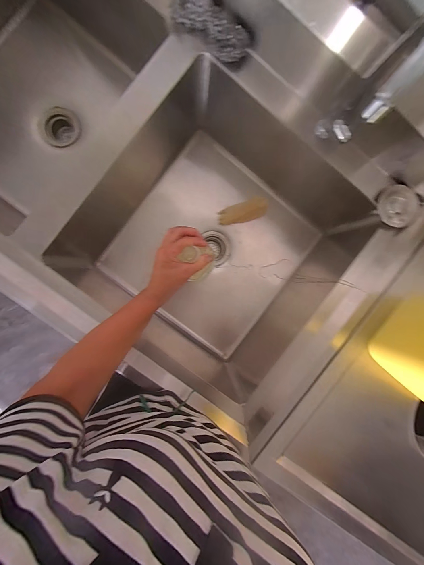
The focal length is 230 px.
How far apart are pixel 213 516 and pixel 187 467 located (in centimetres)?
4.1

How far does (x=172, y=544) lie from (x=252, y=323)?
59.7 centimetres

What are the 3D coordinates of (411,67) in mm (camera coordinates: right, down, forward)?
(193, -208, 223)

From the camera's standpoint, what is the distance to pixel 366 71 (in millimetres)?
360

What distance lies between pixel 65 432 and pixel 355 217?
2.401 ft

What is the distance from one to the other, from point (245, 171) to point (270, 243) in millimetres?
236

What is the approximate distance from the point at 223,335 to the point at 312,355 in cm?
32.7

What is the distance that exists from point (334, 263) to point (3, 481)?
77.7cm

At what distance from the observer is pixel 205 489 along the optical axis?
209 mm

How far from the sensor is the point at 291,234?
0.735 m

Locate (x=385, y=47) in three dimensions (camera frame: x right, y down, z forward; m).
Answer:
(0.252, -0.341, 0.335)

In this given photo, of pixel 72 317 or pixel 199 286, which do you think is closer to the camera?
pixel 72 317

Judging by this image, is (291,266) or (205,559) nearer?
(205,559)

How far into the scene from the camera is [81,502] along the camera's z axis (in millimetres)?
176

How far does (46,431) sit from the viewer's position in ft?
0.784

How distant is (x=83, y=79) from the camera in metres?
0.805

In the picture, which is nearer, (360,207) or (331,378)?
(331,378)

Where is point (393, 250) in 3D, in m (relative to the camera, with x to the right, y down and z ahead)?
(0.390, -0.068, 0.496)

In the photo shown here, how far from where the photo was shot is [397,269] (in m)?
0.487

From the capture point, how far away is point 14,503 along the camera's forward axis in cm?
16.6

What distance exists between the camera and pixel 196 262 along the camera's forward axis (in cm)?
41.0

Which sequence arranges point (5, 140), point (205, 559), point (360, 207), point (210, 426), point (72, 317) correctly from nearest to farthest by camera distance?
1. point (205, 559)
2. point (210, 426)
3. point (72, 317)
4. point (360, 207)
5. point (5, 140)

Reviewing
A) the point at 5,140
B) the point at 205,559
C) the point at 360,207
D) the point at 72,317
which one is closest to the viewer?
the point at 205,559
